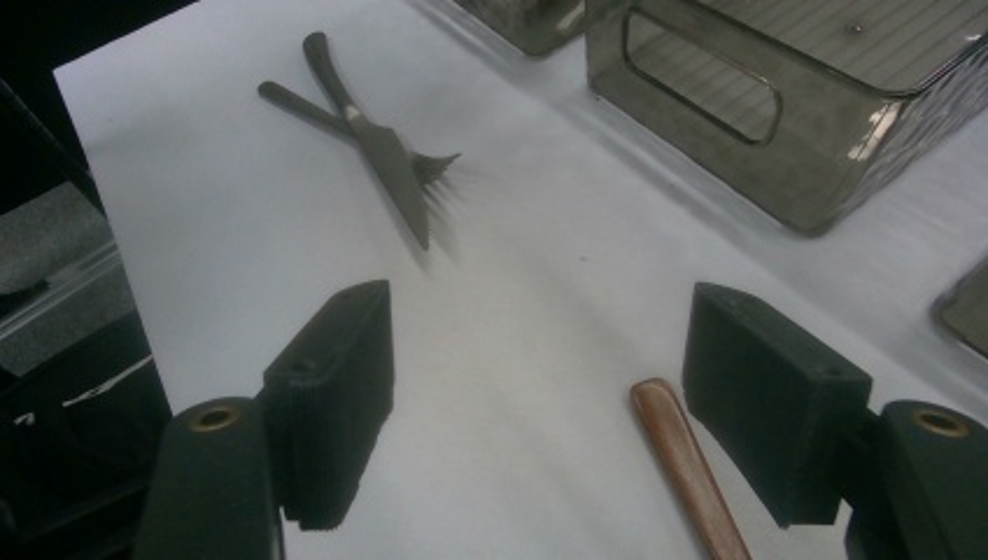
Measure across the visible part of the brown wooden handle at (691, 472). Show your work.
Actual size ≈ 1.4 cm
Edges: (672, 482), (708, 464)
Apparent size = √((708 - 672)² + (482 - 464)²) = 40 px
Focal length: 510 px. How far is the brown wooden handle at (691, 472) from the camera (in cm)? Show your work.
Distance = focal length · actual size / apparent size = 510 · 1.4 / 40 = 17.9 cm
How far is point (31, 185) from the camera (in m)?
1.274
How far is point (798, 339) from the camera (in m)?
0.078
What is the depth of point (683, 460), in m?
0.175
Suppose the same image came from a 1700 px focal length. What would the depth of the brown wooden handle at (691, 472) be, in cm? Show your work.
Distance = focal length · actual size / apparent size = 1700 · 1.4 / 40 = 59.5 cm
